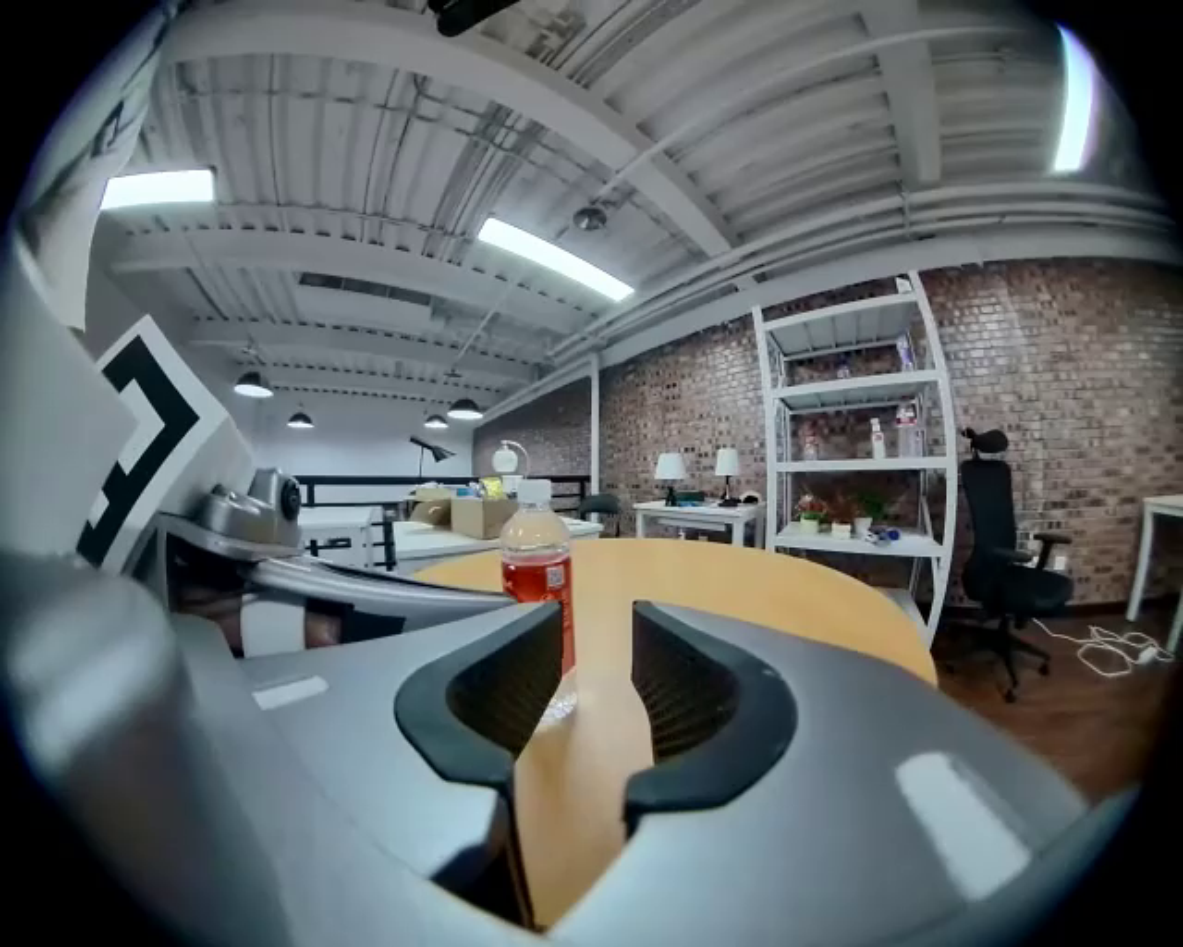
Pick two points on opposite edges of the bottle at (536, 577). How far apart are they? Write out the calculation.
Real size ≈ 5.6 cm
Edges: (503, 579), (571, 575)
Size in pixels = √((571 − 503)² + (579 − 575)²) = 68 px
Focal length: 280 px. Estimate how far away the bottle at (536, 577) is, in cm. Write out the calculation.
Distance from the camera = focal length × real size / size in pixels = 280 × 5.6 / 68 = 23.1 cm
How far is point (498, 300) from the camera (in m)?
2.288
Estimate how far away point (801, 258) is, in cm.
147.5
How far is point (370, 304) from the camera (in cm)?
198.4
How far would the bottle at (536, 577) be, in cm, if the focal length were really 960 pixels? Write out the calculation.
Distance from the camera = focal length × real size / size in pixels = 960 × 5.6 / 68 = 79.1 cm
